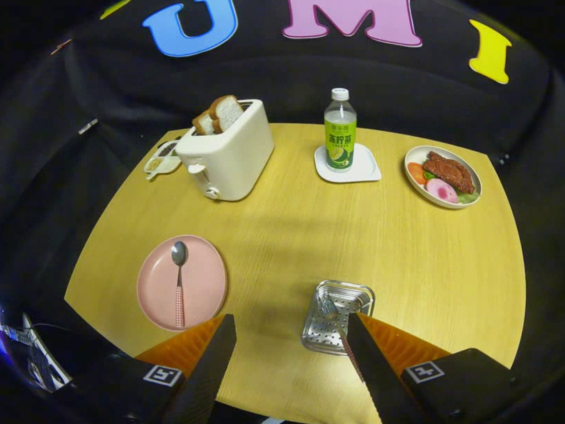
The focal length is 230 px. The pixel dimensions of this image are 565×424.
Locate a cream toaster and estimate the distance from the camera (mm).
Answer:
(227,152), 385 mm

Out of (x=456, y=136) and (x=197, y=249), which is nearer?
(x=197, y=249)

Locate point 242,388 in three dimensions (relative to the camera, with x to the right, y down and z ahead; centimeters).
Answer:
(-6.9, 31.5, 24.9)

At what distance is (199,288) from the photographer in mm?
372

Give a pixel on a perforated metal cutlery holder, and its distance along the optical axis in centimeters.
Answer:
[337,315], 29.0 centimeters

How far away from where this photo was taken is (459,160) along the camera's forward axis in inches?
16.95

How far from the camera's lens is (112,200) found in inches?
24.32

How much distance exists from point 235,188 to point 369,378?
1.418 ft

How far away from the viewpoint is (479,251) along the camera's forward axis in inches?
12.41

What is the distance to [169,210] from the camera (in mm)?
522

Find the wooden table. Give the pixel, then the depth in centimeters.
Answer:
[399, 264], 34.0 centimeters

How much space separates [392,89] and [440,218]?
0.399m

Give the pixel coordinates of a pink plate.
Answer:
[204, 285]

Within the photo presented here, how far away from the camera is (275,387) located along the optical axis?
9.70 inches

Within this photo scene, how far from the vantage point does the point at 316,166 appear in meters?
0.506

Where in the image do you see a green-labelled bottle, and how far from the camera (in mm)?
[340, 133], 397 mm

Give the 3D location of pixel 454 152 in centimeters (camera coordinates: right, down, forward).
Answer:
(48.4, -21.0, 49.5)

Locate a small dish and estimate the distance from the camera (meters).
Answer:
(163, 158), 0.673 meters

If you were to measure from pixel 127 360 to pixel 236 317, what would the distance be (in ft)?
0.988

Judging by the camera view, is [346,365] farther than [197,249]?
No

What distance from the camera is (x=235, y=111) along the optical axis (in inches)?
16.65

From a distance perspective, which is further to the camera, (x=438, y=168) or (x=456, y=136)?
(x=456, y=136)

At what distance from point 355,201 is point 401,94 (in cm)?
38.3
